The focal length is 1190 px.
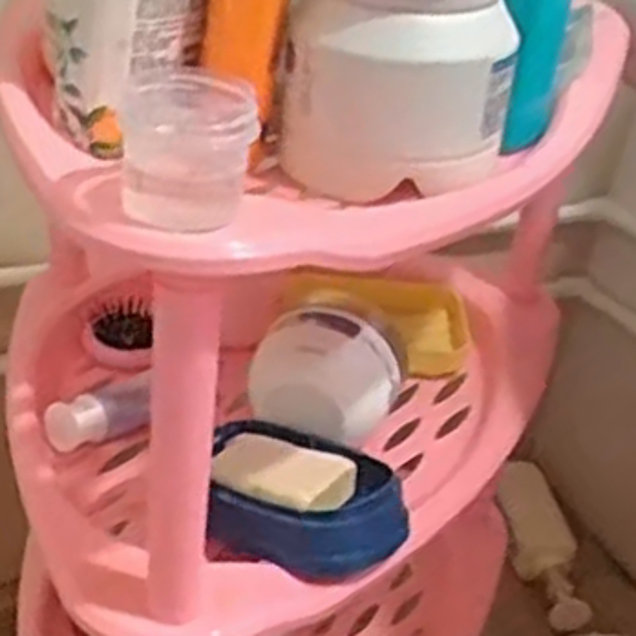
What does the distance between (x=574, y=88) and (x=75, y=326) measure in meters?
0.35

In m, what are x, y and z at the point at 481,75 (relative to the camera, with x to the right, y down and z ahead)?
(0.075, -0.111, 0.560)

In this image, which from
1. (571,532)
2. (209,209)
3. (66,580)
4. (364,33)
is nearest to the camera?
(209,209)

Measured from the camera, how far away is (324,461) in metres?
0.67

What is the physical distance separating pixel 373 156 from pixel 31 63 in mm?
219

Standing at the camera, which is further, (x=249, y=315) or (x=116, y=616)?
(x=249, y=315)

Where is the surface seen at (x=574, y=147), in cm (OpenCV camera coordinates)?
(14.0, -9.3, 66.7)

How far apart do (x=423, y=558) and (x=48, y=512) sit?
0.43 meters

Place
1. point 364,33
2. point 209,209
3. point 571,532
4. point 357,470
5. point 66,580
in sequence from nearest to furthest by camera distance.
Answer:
point 209,209 → point 364,33 → point 66,580 → point 357,470 → point 571,532

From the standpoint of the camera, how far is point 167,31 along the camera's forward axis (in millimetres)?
556

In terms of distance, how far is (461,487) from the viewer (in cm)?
71.7

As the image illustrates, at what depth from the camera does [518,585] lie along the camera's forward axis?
1306 mm

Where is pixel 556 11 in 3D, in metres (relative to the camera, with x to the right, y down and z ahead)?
(0.121, -0.156, 0.625)

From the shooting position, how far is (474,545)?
3.149 feet

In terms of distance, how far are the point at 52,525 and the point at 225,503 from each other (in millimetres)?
93

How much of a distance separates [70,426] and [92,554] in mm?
107

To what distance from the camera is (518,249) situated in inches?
34.41

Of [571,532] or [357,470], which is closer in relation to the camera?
[357,470]

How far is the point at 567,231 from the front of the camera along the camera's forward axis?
4.348 feet

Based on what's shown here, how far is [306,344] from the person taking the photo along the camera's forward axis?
68.0cm

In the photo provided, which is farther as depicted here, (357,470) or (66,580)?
(357,470)

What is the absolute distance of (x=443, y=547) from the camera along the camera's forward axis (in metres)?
0.97

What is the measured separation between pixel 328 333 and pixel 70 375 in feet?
0.63
